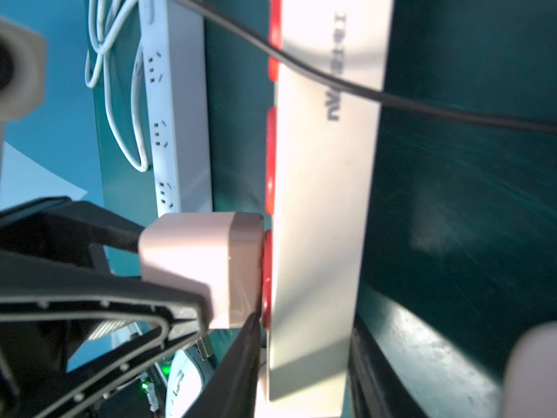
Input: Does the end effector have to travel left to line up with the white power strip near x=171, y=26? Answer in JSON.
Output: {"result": true}
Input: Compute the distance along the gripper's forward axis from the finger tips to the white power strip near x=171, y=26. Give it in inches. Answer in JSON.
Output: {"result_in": 4.2}
